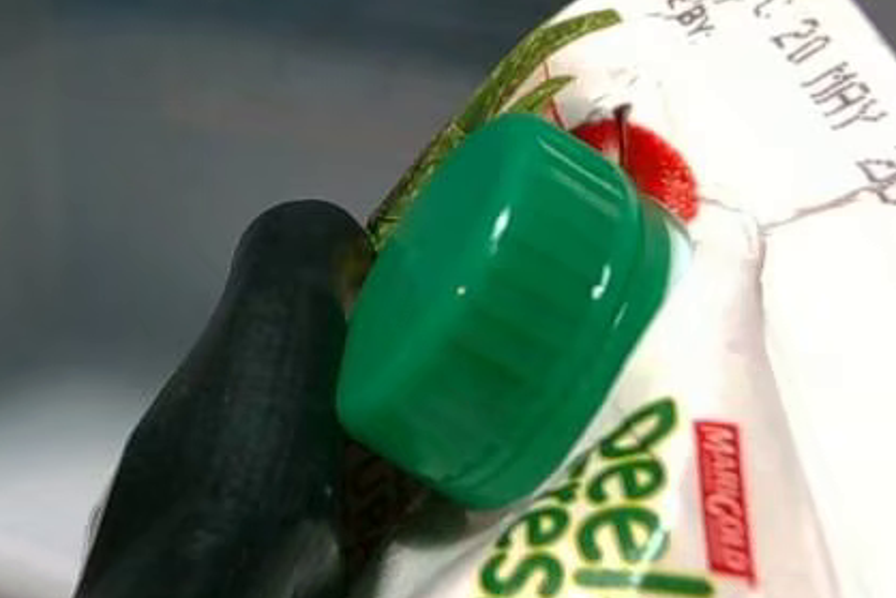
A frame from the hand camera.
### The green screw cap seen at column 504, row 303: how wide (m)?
0.022 m.

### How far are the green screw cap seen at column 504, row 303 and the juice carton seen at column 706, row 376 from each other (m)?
0.015 m.

